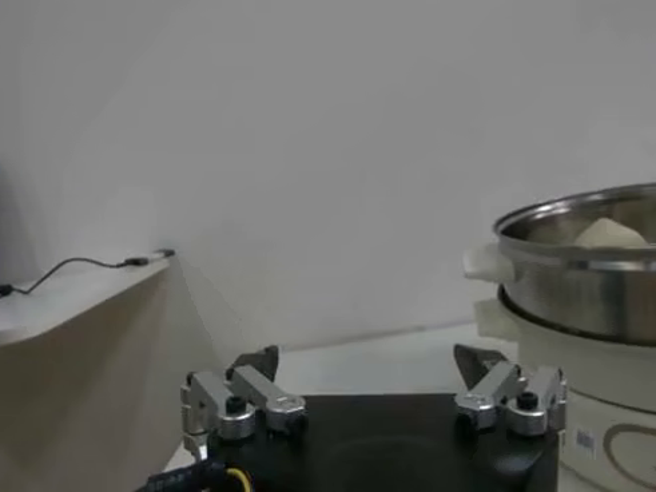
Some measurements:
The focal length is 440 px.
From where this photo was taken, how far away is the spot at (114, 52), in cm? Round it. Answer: 73 centimeters from the camera.
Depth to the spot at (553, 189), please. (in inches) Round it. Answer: 28 inches, roughly.
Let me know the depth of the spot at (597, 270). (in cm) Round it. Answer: I'd say 31 centimeters.
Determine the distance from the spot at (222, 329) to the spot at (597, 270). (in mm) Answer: Around 648 millimeters.
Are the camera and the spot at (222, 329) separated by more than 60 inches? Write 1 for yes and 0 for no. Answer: 0
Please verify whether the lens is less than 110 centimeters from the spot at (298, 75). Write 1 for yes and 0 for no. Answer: 1
